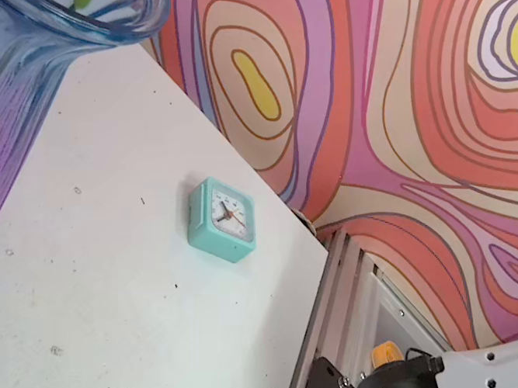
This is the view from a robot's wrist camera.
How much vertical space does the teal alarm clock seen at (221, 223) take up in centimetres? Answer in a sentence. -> Its top is 2.8 centimetres up.
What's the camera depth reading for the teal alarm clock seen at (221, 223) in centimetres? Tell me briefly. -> Maybe 49.0 centimetres.
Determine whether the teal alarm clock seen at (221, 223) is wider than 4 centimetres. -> Yes
